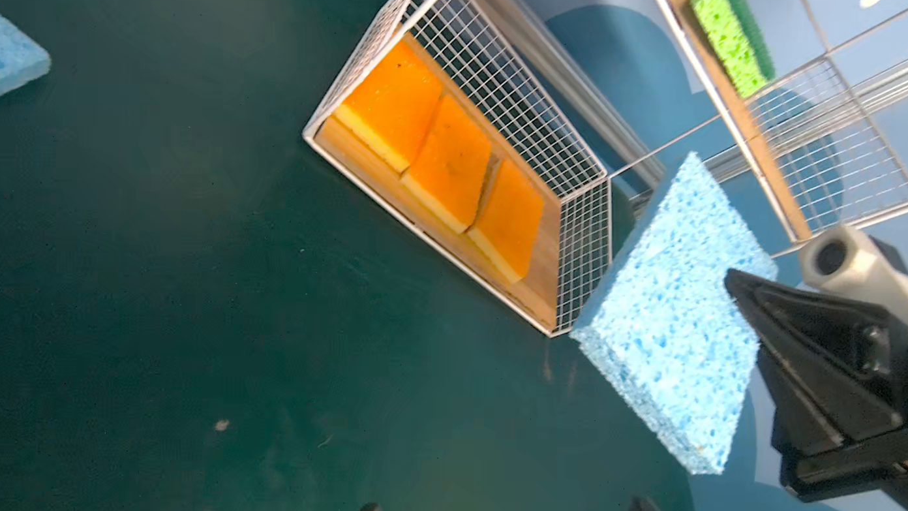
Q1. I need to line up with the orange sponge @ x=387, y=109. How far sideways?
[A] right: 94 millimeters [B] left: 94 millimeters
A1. B

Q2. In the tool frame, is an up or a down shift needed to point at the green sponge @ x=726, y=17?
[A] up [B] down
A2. A

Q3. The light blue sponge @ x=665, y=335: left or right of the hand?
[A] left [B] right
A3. B

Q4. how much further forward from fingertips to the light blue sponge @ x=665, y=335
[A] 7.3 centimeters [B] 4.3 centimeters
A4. A

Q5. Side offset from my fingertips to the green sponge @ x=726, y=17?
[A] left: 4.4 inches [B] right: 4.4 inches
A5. B

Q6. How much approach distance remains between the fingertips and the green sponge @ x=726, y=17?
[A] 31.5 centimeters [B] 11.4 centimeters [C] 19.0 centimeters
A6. C

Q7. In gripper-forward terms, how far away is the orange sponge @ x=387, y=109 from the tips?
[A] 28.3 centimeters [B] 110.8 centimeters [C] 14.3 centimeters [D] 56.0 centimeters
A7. A

